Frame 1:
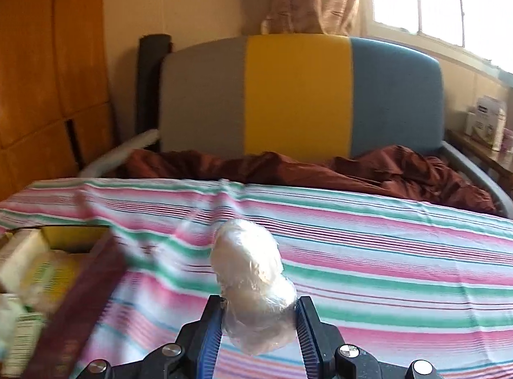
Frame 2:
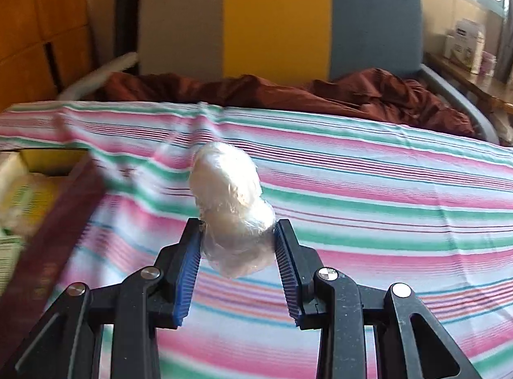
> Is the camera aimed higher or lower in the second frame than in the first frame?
lower
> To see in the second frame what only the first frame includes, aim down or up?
up
